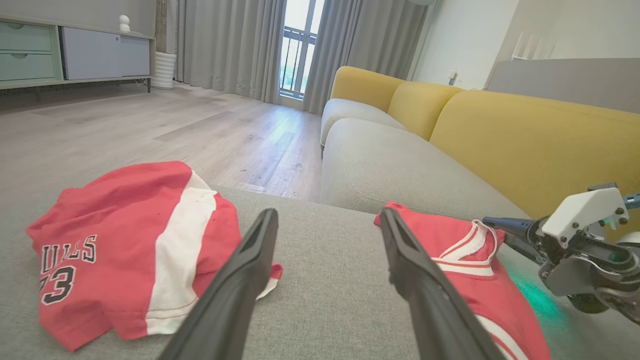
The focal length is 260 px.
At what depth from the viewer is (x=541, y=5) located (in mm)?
1508

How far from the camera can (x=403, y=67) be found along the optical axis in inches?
134.92

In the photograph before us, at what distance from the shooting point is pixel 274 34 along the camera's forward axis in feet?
10.939

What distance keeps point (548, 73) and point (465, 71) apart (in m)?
0.841

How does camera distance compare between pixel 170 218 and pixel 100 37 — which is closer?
pixel 170 218

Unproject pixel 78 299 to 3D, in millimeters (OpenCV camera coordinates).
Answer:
(-163, 80, 169)

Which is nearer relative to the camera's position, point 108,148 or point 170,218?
point 170,218

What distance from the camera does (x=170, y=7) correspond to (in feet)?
10.346

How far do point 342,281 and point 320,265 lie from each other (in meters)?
0.030

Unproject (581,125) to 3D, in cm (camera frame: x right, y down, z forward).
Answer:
(72.7, -15.4, 69.1)

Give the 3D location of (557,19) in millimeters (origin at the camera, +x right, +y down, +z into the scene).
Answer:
(1436, -976, 1526)

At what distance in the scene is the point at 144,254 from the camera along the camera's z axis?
206 millimetres

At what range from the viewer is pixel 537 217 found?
72.9cm

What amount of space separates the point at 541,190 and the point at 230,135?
1.760m

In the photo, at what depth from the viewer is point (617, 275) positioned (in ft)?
0.633

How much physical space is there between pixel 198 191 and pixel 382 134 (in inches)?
39.66

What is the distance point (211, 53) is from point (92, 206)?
12.255 feet

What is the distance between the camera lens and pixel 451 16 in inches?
97.68

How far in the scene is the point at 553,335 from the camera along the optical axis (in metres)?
0.243

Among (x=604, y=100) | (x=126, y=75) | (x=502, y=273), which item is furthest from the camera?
(x=126, y=75)

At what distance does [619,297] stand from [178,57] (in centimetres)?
413.7

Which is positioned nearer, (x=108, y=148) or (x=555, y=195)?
(x=555, y=195)

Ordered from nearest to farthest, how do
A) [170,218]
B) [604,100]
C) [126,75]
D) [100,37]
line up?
[170,218]
[604,100]
[100,37]
[126,75]
